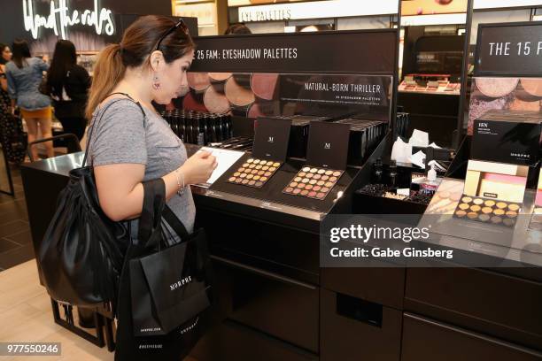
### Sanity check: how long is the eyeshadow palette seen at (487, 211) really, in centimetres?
Around 16.6 centimetres long.

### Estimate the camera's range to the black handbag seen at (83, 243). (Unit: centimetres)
About 182.8 centimetres.

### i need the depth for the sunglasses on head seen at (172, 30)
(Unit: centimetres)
It's about 186.7 centimetres away.

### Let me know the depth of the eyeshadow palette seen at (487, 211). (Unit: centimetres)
Around 193.3 centimetres.

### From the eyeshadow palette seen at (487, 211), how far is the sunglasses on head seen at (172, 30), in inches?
My estimate is 38.5 inches.

